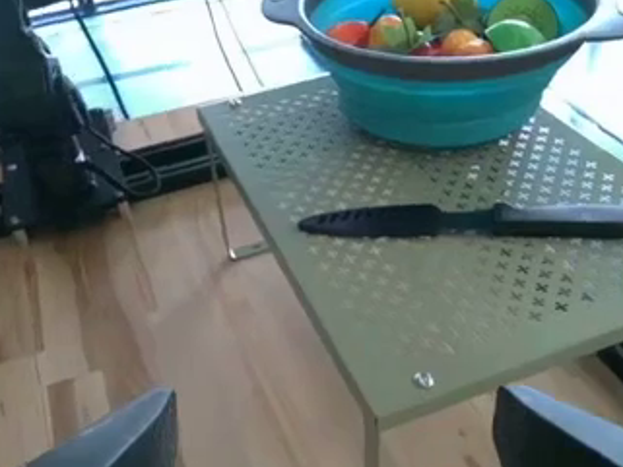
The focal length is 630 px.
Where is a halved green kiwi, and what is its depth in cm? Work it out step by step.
Pixel: (519, 6)
Endpoints: (496, 5), (558, 21)
Size in the image = sqrt((558 - 496)**2 + (21 - 5)**2) = 64 px
Actual size ~ 4.2 cm
Distance from the camera = focal length * actual size / size in the image = 630 * 4.2 / 64 = 41.3 cm
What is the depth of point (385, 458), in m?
0.430
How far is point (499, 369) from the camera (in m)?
0.291
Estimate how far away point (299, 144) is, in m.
0.442
